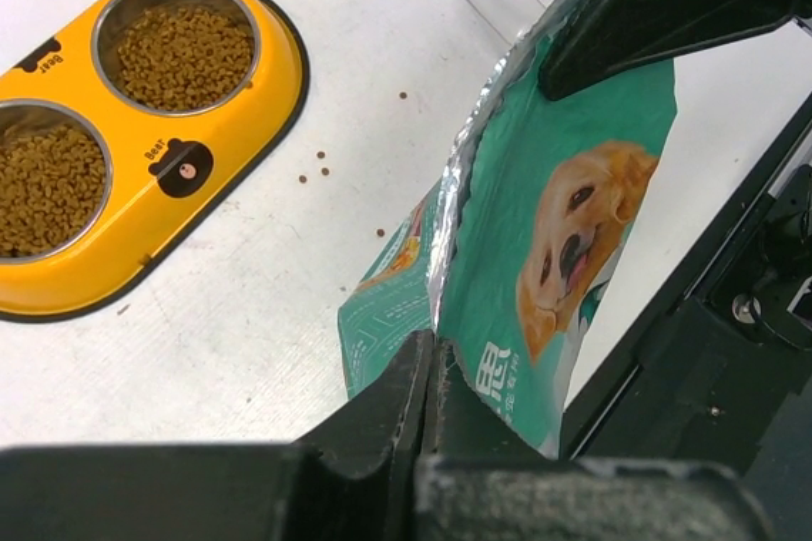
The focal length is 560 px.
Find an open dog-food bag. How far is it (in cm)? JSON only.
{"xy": [570, 222], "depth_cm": 24.7}
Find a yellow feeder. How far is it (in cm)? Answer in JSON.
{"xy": [272, 107], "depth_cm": 50.2}
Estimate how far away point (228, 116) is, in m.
0.476
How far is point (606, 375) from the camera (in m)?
0.521
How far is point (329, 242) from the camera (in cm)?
50.9
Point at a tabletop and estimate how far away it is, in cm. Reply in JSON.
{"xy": [358, 2], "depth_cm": 56.4}
